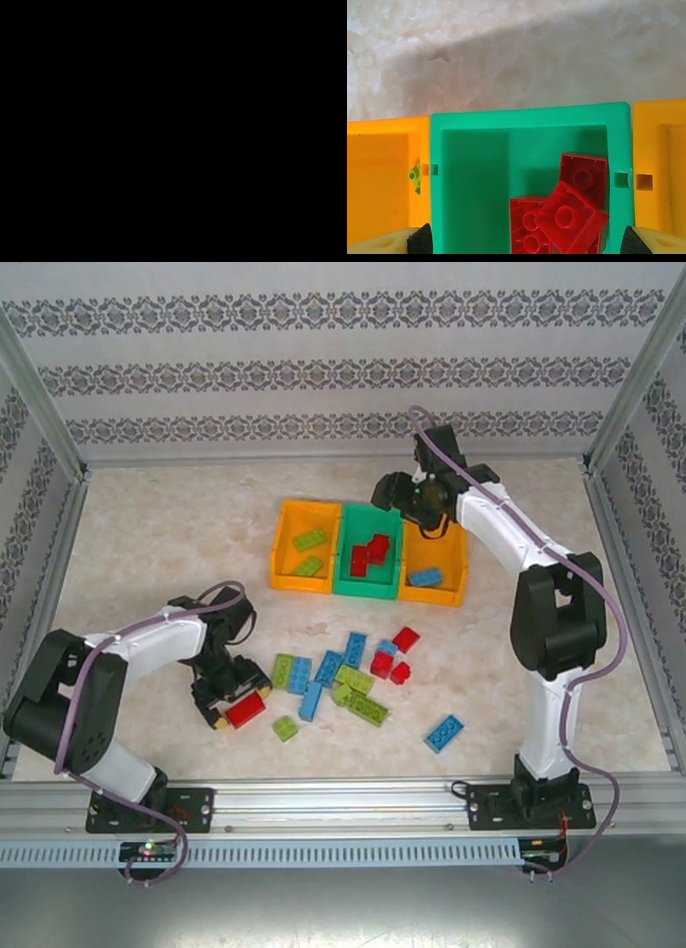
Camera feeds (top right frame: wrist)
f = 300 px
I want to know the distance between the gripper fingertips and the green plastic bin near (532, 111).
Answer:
approx. 7.7 cm
